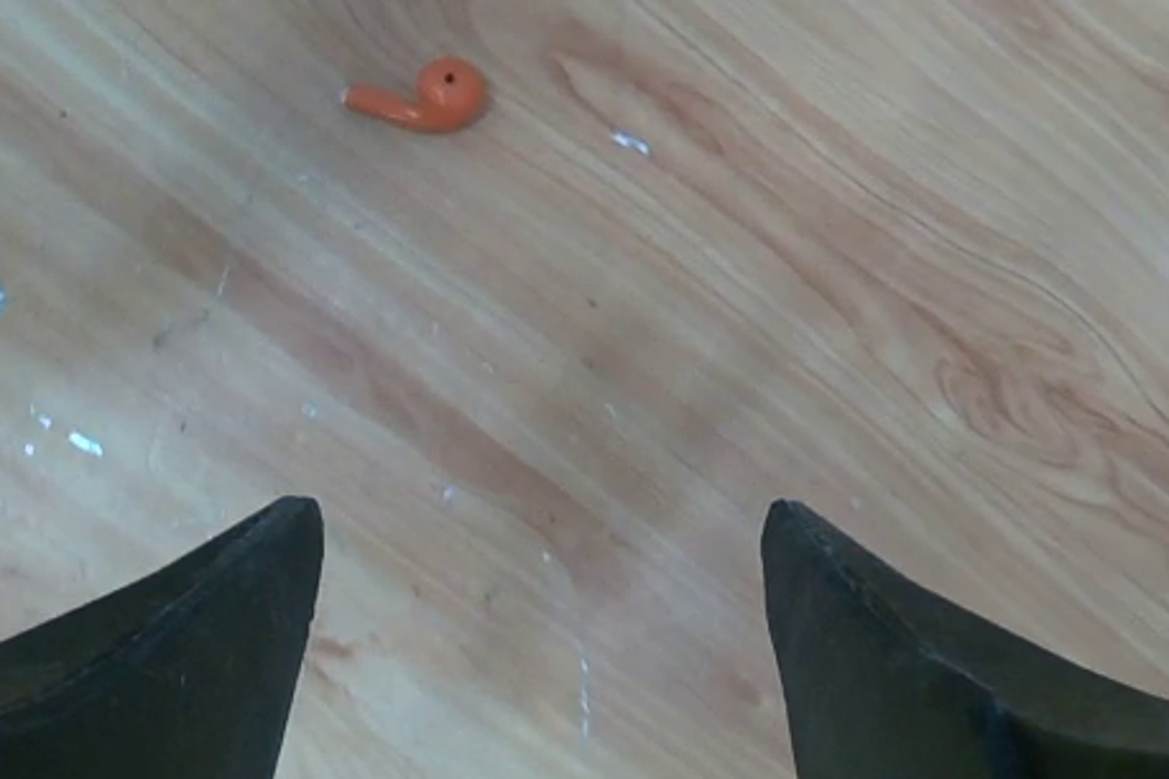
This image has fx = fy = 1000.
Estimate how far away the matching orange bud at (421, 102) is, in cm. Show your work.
True span: about 2.7 cm
Edges: (377, 117), (484, 82)
Span in pixels = sqrt((484 - 377)^2 + (117 - 82)^2) = 113 px
Distance = focal length * true span / span in pixels = 1000 * 2.7 / 113 = 23.9 cm
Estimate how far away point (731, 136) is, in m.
0.249
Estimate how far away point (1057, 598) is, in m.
0.265
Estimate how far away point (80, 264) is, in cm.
23.6
